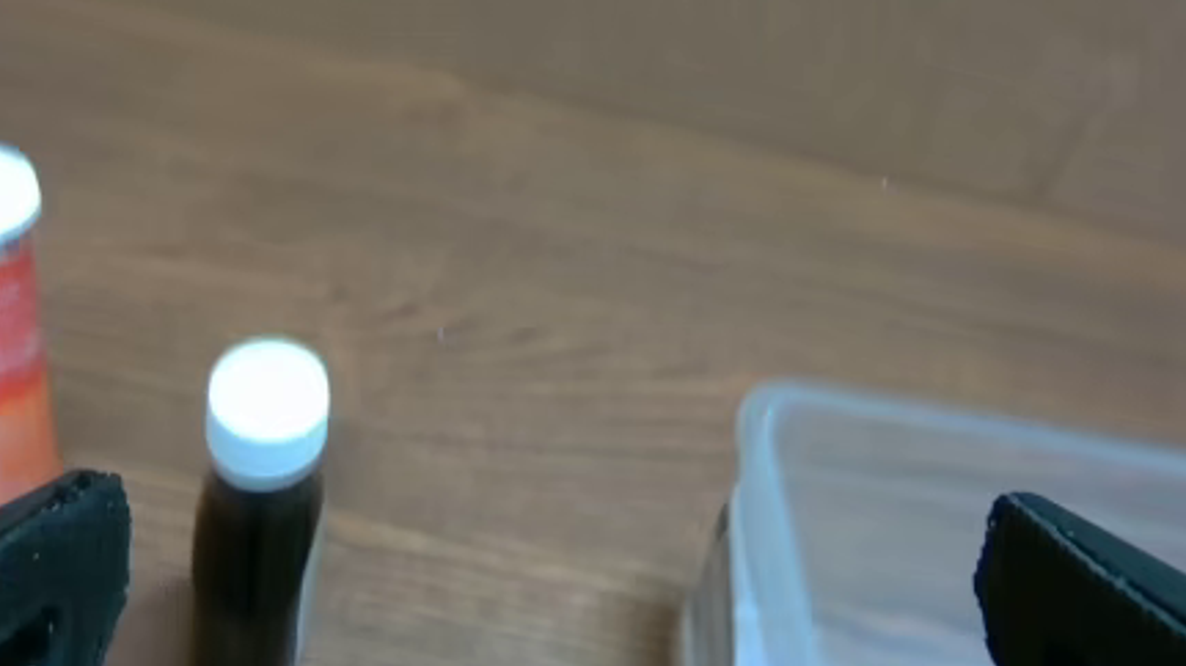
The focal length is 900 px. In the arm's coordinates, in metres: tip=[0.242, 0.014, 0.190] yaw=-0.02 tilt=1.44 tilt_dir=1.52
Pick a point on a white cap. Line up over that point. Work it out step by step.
White cap: pixel (268, 411)
Spot straight below the gripper: below the image
Offset right in the image ≈ -0.048 m
Offset up in the image ≈ 0.099 m
Image right, in the arm's axes = (cos(yaw), sin(yaw)) = (cos(-0.02), sin(-0.02)) = (1.000, -0.020)
Image up, in the arm's axes = (-sin(yaw), cos(yaw)) = (0.020, 1.000)
Move = offset right × image right + offset up × image up = -0.048 × (1.000, -0.020) + 0.099 × (0.020, 1.000) = (-0.046, 0.100) m
New position = tip + move = (0.242, 0.014) + (-0.046, 0.100) = (0.196, 0.114) m
Length of the move = √((-0.046)² + 0.100²) = 0.110 m
Lined up already (within 0.02 m)? 0.110 ≥ 0.02, so no
